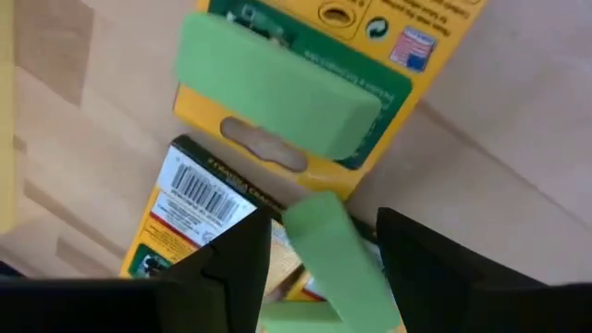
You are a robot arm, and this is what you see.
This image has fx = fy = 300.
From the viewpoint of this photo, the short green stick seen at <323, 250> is 0.104 m away.
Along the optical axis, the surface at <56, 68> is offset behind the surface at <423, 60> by 0.047 m.
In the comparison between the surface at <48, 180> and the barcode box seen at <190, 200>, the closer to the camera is the barcode box seen at <190, 200>.
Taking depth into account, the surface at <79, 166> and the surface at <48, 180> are 0.030 m apart.
